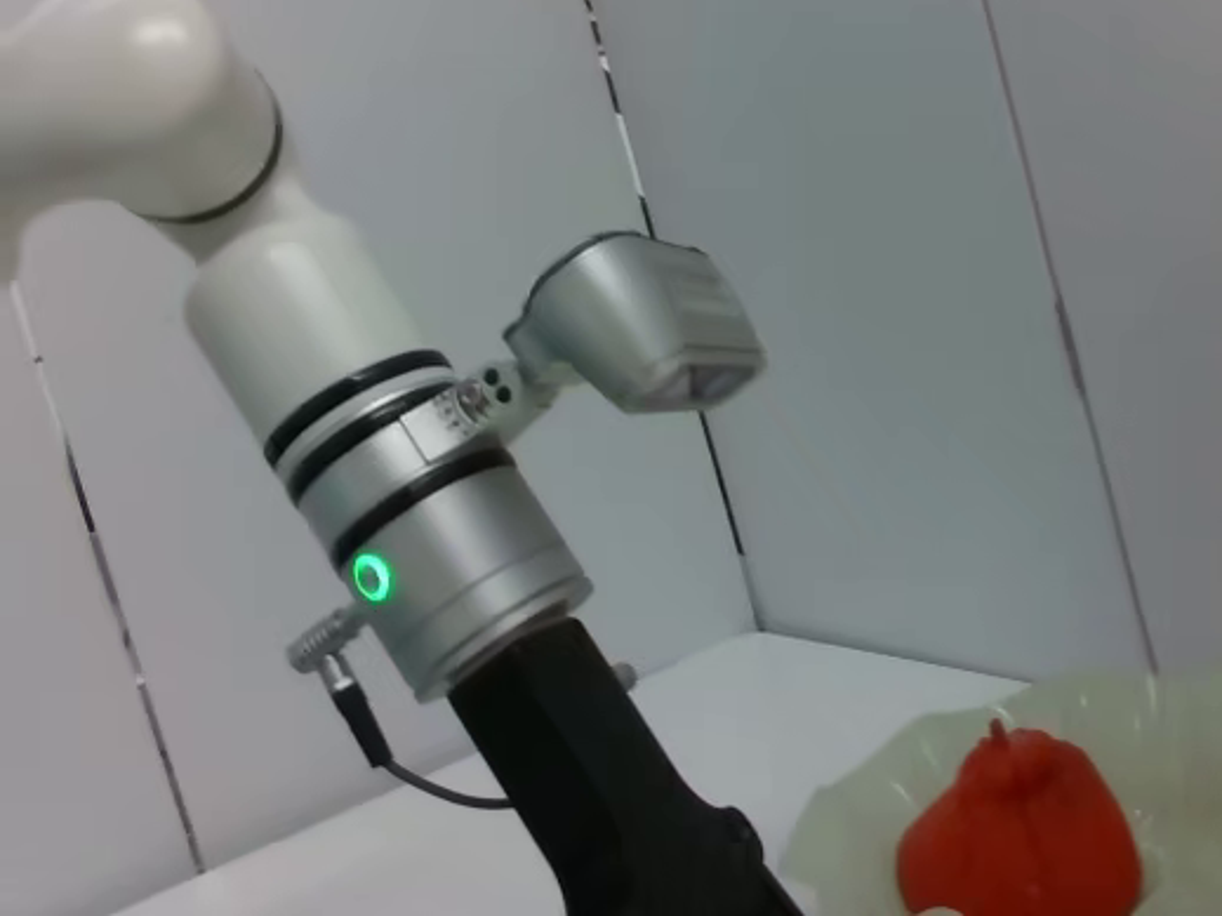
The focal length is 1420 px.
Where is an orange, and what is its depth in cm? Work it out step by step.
Location: (1018, 841)
Edges: (917, 817), (1124, 817)
Size in pixels = 1124 − 917 = 207 px
True size ≈ 7.6 cm
Depth = focal length × true size / size in pixels = 1420 × 7.6 / 207 = 52.1 cm
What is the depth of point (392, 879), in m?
0.769
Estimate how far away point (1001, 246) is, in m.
0.712
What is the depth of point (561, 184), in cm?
99.5
